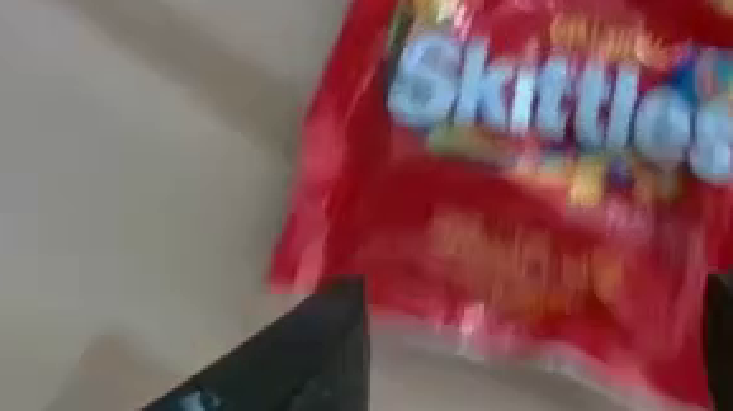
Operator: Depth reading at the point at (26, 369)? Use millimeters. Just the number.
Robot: 162
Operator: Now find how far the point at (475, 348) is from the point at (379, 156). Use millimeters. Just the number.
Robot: 41
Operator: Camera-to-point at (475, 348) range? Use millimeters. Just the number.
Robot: 152
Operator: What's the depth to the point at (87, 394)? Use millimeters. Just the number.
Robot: 161
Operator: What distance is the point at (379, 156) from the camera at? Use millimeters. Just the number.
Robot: 141
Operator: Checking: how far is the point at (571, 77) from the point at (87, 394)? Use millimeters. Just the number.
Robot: 105
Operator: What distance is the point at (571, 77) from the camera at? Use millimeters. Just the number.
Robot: 134
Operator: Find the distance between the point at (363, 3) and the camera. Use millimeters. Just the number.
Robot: 139
